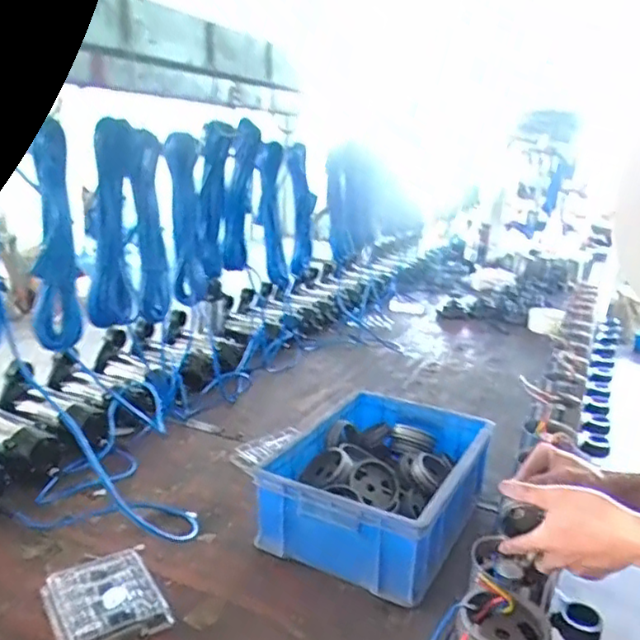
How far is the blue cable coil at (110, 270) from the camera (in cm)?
110.8
